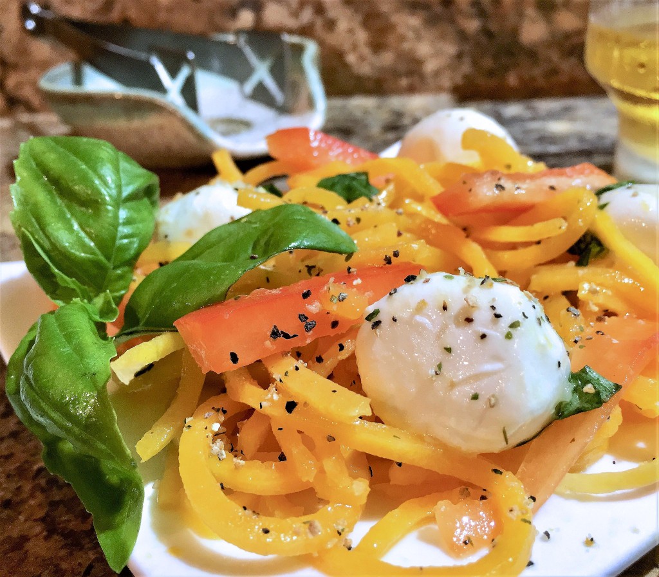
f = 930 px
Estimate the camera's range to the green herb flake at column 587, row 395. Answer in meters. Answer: about 0.138 m
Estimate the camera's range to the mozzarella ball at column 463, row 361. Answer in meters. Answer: about 0.134 m
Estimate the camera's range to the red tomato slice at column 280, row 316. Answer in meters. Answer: about 0.142 m
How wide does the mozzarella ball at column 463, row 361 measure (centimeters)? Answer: about 3.2 cm
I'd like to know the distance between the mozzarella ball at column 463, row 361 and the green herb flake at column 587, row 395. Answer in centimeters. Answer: about 2.0 cm
